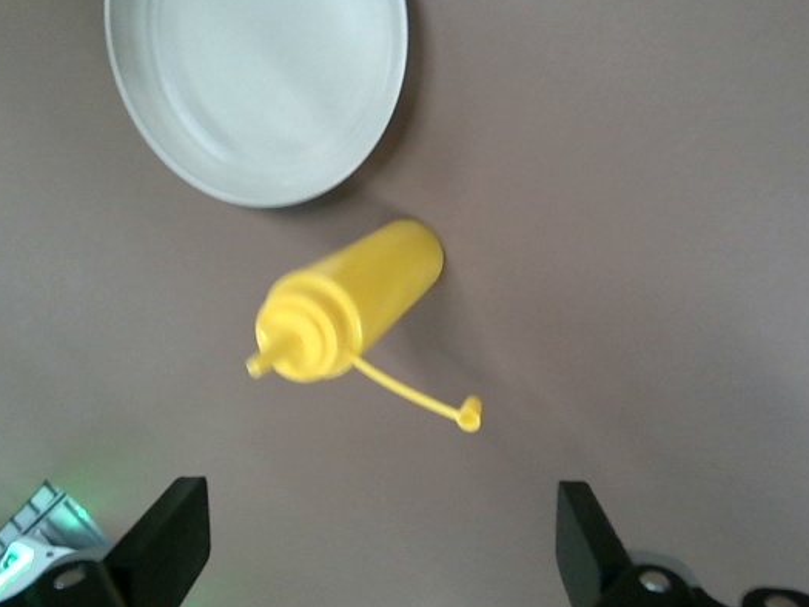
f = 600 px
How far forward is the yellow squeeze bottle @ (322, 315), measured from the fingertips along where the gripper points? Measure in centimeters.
8.1 centimeters.
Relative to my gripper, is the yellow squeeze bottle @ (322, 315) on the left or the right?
Left.
